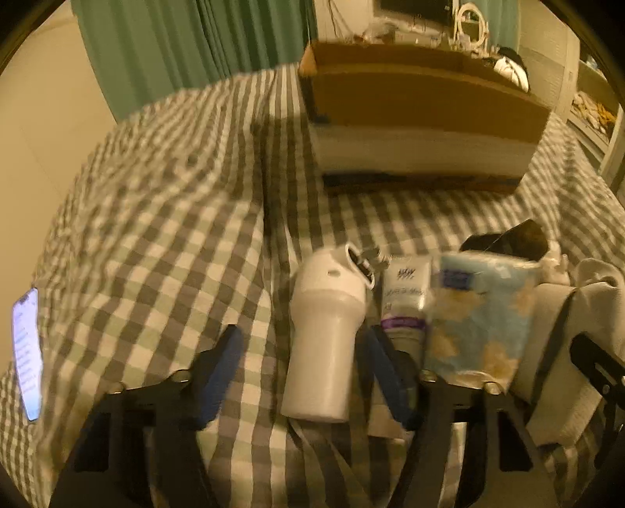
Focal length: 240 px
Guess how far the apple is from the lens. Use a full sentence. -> I don't see the apple anywhere in the frame.
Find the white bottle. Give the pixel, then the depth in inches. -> column 324, row 336, 4.6 inches
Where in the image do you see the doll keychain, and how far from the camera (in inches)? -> I don't see a doll keychain.
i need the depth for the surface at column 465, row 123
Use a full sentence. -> The distance from the camera to the surface at column 465, row 123 comes out to 5.0 inches.
